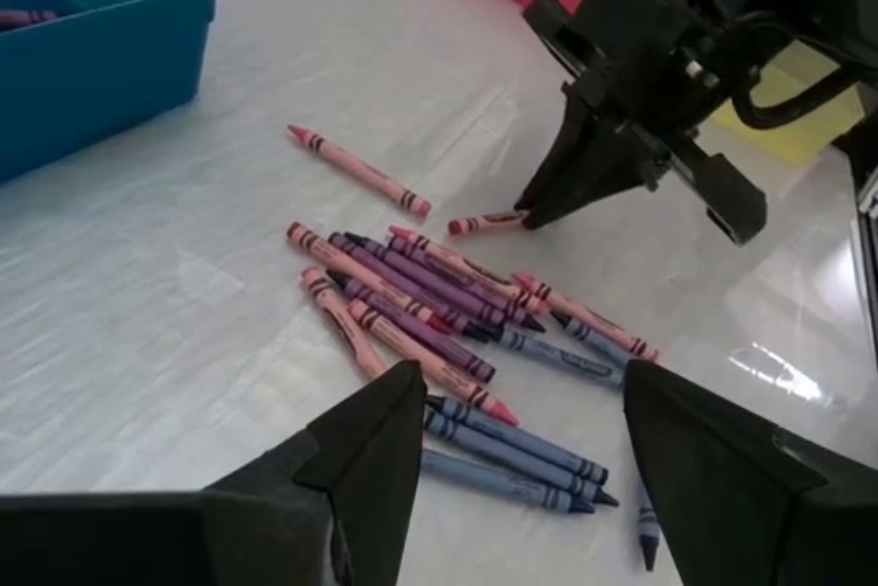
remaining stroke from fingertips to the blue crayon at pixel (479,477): 0.077 metres
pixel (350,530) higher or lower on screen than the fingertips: lower
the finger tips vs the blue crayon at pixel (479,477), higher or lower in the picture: higher
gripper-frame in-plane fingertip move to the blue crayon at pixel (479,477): 0.009 metres to the left / 0.084 metres down
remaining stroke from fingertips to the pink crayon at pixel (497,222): 0.211 metres
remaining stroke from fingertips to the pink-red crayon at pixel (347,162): 0.205 metres
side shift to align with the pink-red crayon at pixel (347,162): 0.081 metres to the left
